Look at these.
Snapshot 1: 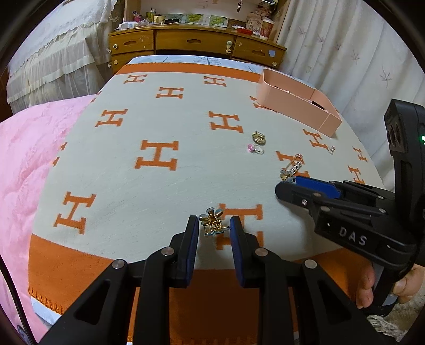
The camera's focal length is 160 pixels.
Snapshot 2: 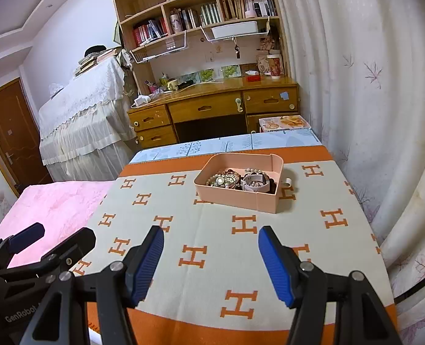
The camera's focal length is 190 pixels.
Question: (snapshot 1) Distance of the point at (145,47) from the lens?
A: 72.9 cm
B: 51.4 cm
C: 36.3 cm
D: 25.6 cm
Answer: A: 72.9 cm

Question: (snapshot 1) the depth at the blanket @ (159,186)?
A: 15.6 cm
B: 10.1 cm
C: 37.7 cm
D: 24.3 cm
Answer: A: 15.6 cm

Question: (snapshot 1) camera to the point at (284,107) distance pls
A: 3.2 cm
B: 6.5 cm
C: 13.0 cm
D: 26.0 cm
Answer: D: 26.0 cm

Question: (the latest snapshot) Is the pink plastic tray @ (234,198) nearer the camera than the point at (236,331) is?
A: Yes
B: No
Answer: B: No

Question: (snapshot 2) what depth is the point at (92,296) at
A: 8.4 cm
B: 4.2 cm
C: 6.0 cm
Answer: C: 6.0 cm

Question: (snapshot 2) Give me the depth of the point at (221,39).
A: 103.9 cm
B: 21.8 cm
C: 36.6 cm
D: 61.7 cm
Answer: A: 103.9 cm

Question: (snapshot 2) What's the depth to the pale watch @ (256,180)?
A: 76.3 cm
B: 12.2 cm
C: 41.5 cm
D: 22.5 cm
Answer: C: 41.5 cm

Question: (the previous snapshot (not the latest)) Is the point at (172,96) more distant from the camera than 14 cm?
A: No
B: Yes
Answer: B: Yes

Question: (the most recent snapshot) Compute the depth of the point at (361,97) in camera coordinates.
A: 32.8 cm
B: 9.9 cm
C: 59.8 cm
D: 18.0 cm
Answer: A: 32.8 cm

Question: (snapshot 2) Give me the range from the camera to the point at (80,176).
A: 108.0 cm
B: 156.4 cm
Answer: B: 156.4 cm

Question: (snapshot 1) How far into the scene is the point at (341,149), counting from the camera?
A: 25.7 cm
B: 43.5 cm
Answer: A: 25.7 cm

